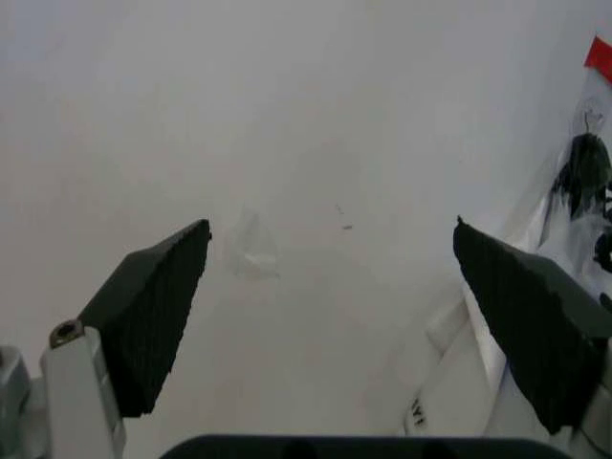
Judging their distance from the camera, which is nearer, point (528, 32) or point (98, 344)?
point (98, 344)

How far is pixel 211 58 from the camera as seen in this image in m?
0.361

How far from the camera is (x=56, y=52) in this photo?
14.03 inches

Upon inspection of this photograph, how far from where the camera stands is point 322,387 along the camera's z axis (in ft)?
1.440

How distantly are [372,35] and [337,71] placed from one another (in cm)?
5.0

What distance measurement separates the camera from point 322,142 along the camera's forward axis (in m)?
0.381

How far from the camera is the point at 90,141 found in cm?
37.5

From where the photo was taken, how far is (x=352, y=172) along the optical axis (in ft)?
1.273

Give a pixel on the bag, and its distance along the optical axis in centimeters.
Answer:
[564,240], 33.3 centimeters

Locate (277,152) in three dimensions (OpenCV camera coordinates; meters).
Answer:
(-0.033, -0.074, 0.382)

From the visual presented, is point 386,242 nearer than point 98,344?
No

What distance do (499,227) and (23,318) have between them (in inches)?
25.22

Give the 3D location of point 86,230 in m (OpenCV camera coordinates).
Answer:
(-0.280, -0.002, 0.395)

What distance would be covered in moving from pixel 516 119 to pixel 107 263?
53.7 cm

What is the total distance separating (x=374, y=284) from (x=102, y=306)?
36.7cm

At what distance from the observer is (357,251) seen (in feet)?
1.331

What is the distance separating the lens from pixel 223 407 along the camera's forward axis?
0.443 meters
